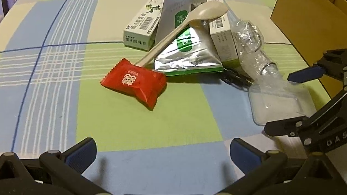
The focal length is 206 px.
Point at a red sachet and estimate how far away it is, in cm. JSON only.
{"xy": [134, 82], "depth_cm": 21.8}
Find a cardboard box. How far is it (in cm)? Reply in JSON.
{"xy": [317, 16], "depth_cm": 27.8}
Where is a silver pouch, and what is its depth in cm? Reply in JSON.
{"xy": [190, 48], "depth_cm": 24.7}
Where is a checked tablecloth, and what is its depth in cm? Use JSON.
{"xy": [141, 123], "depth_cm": 20.6}
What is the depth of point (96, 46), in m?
0.28
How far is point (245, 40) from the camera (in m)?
0.24
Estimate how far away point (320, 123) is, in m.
0.14
